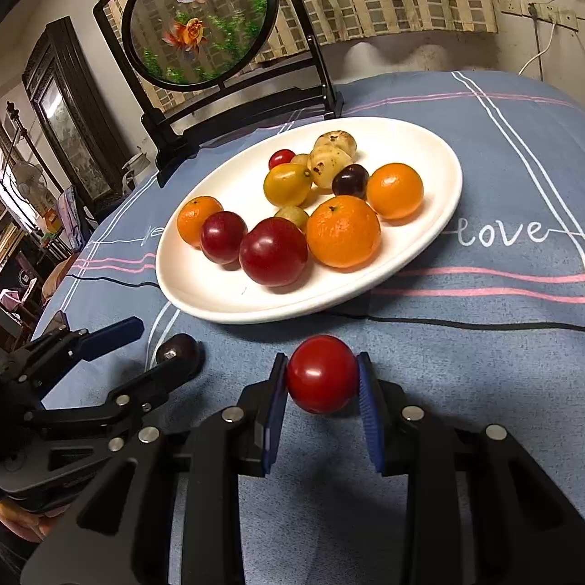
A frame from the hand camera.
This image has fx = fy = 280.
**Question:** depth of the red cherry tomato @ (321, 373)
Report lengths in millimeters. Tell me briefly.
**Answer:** 101 mm from the camera.

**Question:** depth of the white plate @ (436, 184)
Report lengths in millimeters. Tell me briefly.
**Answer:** 177 mm from the camera.

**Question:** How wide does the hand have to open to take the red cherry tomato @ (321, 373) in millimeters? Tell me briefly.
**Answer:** That'd be about 28 mm.

